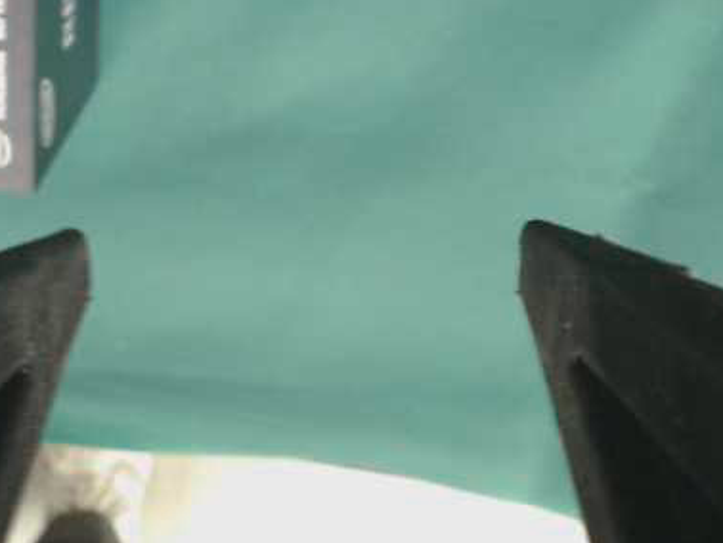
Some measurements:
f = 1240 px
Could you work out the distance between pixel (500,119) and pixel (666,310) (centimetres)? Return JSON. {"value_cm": 31.4}
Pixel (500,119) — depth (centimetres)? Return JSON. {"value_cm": 42.6}
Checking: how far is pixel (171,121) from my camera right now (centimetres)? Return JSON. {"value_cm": 42.6}
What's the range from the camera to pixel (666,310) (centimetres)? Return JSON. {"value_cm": 11.8}
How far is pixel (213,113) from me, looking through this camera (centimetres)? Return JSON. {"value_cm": 42.4}
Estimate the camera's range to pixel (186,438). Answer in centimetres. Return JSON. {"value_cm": 48.5}
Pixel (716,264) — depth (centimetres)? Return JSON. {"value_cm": 45.1}
